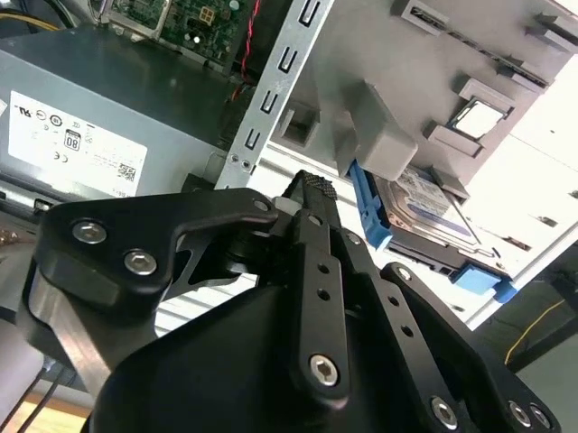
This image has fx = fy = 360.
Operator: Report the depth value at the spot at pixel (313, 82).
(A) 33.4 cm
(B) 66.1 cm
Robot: (A)
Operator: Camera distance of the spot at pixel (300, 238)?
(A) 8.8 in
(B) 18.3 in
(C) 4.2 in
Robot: (C)
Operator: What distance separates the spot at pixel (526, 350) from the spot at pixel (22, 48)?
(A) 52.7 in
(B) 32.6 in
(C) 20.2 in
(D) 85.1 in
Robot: (D)
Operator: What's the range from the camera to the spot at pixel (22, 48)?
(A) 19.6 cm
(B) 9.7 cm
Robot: (A)
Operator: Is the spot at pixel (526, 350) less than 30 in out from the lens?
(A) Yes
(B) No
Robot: (B)
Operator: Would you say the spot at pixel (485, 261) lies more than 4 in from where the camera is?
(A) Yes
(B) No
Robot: (A)
